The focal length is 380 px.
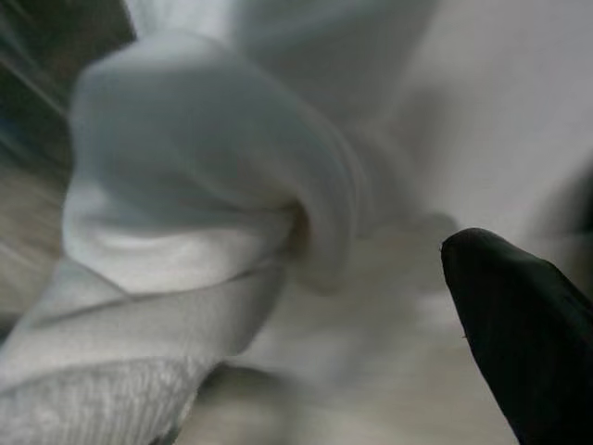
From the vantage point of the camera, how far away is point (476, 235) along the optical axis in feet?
0.301

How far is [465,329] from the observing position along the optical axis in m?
0.090

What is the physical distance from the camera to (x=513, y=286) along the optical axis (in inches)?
2.76

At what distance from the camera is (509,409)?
0.073 meters

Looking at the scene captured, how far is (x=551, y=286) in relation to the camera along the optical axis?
6.8 centimetres
